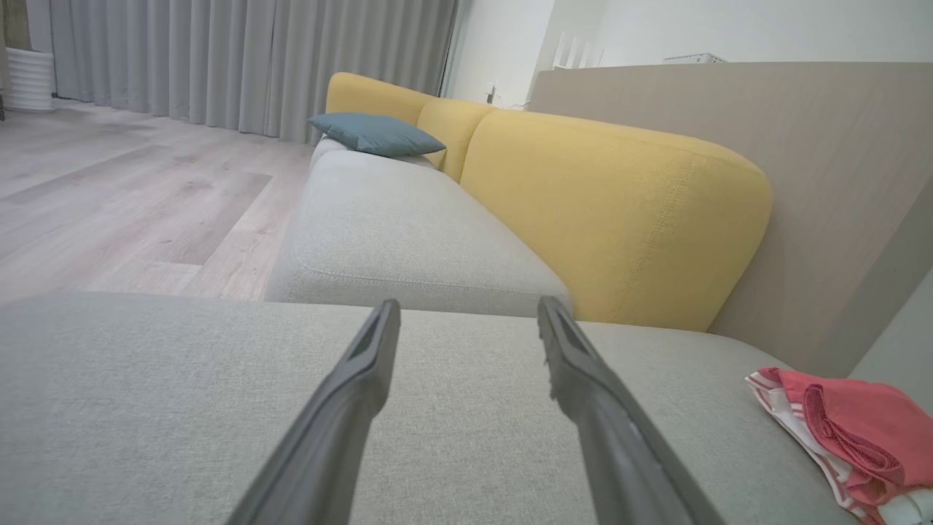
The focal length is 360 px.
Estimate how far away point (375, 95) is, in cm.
252.0
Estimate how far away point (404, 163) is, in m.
1.444
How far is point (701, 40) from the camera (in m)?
1.183
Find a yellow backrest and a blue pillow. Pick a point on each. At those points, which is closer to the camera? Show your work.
Yellow backrest: at (636, 205), depth ≈ 65.9 cm
Blue pillow: at (383, 135), depth ≈ 156.1 cm
Depths: 65.9 < 156.1
Closer to the camera: yellow backrest
